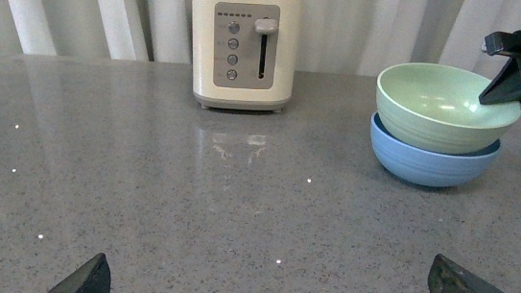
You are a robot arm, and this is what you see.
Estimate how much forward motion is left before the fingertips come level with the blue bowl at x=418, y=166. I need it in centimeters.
roughly 26.6 centimeters
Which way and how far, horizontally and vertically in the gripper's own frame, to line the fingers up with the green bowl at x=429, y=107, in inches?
9.2 inches to the right, 3.0 inches down
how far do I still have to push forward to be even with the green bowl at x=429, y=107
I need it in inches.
roughly 14.5 inches
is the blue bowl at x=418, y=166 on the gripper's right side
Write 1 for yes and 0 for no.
1
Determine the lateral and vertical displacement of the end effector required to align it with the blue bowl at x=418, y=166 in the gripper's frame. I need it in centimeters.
18.2 centimeters to the right, 10.5 centimeters down
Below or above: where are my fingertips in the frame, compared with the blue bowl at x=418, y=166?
below
